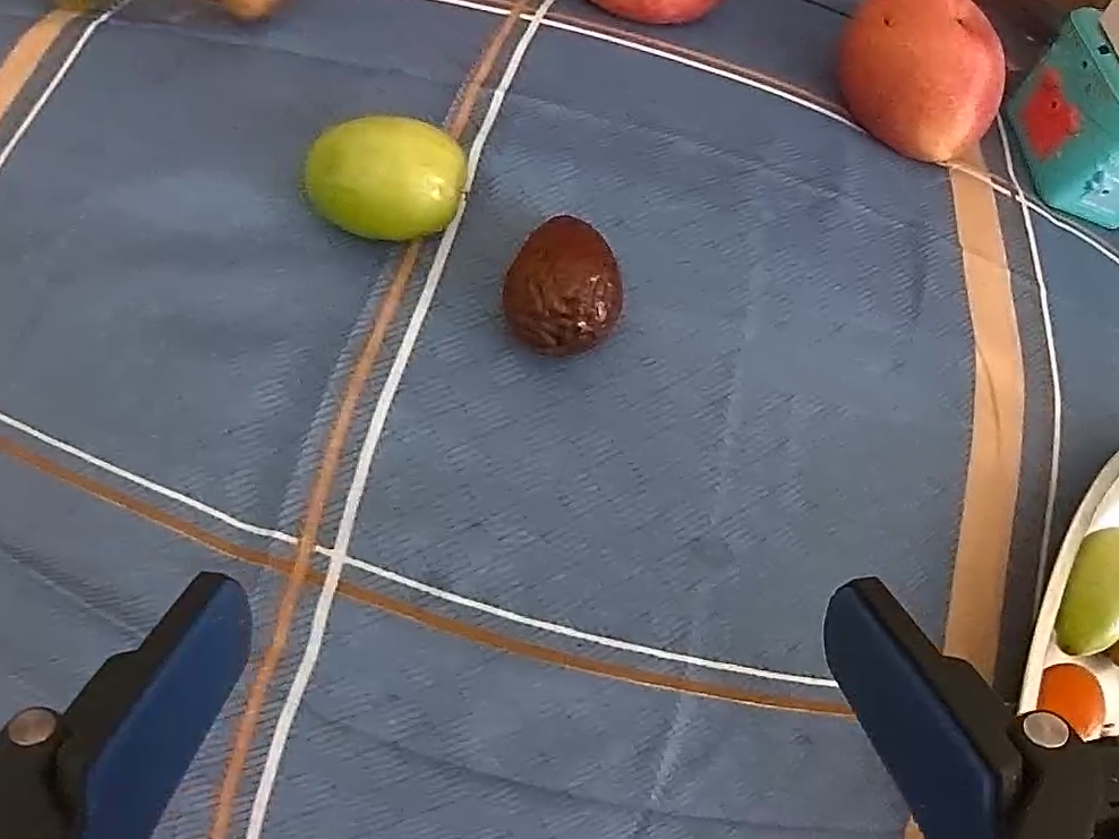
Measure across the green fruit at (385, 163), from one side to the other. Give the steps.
Actual span ≈ 3.8 cm
Opposite edges: (379, 241), (390, 115)
Span in the image = √((390 − 379)² + (241 − 115)²) = 126 px
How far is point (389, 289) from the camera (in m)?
0.21
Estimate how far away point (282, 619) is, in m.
0.17
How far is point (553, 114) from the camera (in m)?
0.23
